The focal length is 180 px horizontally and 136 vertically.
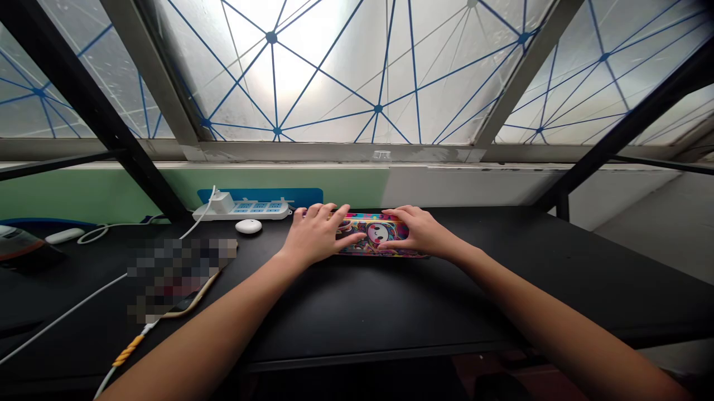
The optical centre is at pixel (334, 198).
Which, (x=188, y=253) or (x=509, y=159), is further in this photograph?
(x=509, y=159)

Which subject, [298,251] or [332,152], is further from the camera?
[332,152]

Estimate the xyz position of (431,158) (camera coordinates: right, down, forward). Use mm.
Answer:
(303, -165, 547)

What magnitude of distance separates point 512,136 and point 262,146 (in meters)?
0.797

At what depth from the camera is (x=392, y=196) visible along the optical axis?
1.822 ft

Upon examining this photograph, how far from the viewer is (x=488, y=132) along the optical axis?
1.669ft

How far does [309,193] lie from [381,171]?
22.4 centimetres

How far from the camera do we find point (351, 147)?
50.9 centimetres

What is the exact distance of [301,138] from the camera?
483mm

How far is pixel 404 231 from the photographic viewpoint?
34.4 cm

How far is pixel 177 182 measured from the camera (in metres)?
0.459

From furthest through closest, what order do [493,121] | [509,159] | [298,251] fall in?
1. [509,159]
2. [493,121]
3. [298,251]

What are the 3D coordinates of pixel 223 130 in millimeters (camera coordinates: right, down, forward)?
(-284, -236, 455)

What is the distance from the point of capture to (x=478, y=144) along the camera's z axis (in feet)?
1.750

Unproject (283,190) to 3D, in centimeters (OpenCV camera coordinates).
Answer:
(-14.7, -3.2, 51.2)

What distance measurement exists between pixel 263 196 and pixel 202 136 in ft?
0.832

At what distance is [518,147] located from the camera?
0.604 meters

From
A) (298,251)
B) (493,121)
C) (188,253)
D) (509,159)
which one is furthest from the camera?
(509,159)

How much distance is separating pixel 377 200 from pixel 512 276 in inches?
14.26

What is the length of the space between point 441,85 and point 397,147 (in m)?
0.203

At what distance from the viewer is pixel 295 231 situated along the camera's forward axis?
0.300m

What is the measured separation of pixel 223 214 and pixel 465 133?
2.420ft
